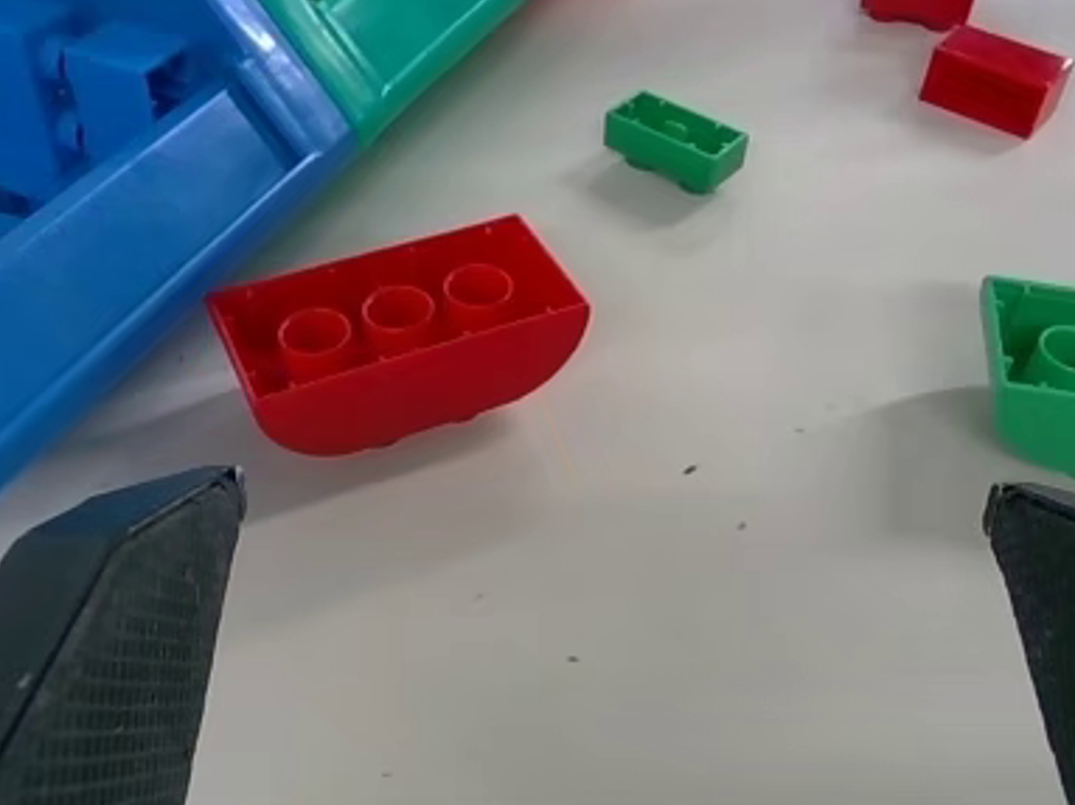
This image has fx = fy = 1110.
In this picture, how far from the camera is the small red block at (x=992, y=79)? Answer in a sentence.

It's 28.0 centimeters away.

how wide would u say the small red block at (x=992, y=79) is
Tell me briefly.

Close to 3.2 centimeters.

